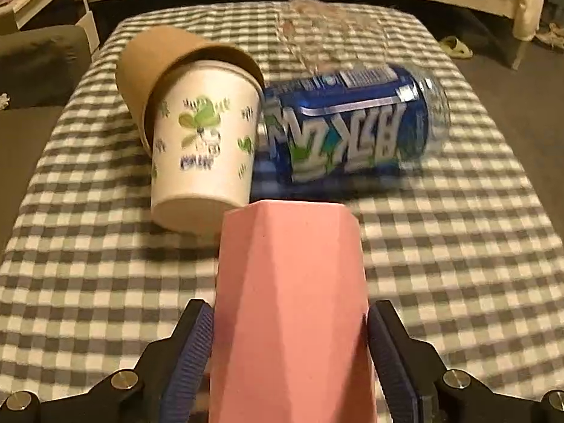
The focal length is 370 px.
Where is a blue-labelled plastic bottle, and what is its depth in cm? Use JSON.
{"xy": [357, 127], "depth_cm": 20.2}
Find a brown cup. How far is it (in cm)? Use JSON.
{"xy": [164, 67], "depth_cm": 18.5}
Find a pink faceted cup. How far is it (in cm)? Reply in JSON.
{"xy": [294, 345], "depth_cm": 9.3}
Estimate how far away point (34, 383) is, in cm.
15.4
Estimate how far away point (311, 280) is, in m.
0.103
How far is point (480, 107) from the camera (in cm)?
31.3
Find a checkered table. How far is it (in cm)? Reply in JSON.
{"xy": [484, 284], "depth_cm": 20.4}
